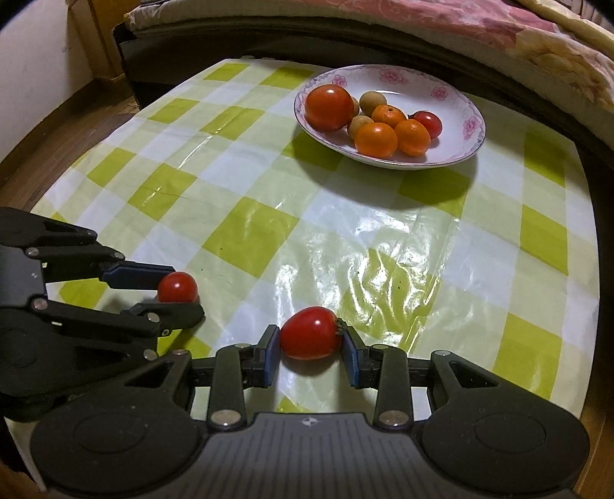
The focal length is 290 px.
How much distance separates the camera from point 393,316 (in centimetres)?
17.0

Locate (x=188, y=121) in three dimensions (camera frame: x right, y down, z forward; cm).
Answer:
(-14.4, -17.2, 28.6)

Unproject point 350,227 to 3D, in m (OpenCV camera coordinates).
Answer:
(0.029, -0.029, 0.203)

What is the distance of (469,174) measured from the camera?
0.22 metres

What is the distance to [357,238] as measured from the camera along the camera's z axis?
0.20 meters

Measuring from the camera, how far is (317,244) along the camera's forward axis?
7.81 inches

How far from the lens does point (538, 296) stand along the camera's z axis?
0.16 m

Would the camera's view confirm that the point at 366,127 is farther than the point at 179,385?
Yes

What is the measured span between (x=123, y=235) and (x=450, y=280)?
265 millimetres

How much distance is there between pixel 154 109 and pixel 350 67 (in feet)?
0.88

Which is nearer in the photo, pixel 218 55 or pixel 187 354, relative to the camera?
pixel 187 354

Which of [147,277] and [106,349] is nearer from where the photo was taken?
[106,349]

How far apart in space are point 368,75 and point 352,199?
0.573 feet

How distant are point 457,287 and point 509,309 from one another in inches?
1.73

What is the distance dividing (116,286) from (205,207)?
10.3 centimetres

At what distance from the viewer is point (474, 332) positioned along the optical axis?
15.9 cm

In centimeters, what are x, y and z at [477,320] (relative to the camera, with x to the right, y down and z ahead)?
(10.9, 3.5, 16.2)

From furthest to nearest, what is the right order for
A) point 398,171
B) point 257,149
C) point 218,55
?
point 218,55 > point 257,149 > point 398,171

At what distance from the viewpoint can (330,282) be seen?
18.4 cm

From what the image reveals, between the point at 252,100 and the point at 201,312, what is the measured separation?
0.26 meters

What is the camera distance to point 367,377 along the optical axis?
0.10 m

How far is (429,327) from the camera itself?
0.538 feet

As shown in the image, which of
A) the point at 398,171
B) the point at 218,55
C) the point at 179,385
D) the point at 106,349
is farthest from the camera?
the point at 218,55
